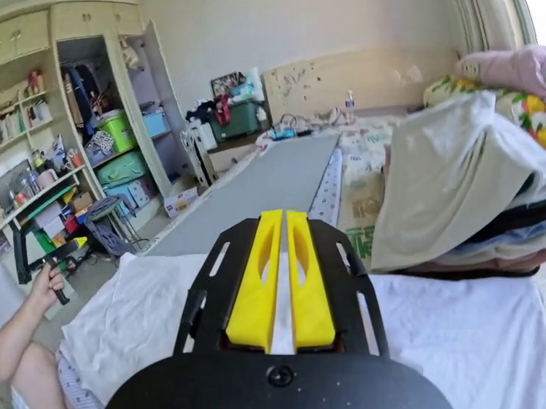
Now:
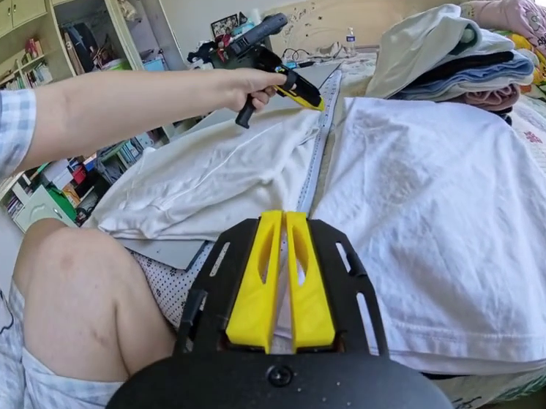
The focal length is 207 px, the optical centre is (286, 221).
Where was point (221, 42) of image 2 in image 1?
[219, 102]
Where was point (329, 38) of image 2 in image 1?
[328, 102]
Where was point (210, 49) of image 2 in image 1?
[208, 109]
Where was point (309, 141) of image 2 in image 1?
hidden
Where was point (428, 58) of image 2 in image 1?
[466, 232]
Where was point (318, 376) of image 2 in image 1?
on the gripper
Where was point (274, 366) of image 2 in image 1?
on the gripper
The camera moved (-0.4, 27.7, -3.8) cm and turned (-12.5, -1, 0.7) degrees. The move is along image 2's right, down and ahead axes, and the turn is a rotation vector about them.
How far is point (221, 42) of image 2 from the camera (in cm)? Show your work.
Match in image 1: (219, 102)
Lens distortion: too large to triangulate
Depth by eye ≈ 172.1 cm
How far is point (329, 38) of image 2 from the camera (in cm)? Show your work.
Match in image 1: (328, 102)
Lens distortion: too large to triangulate
Depth by eye ≈ 169.6 cm
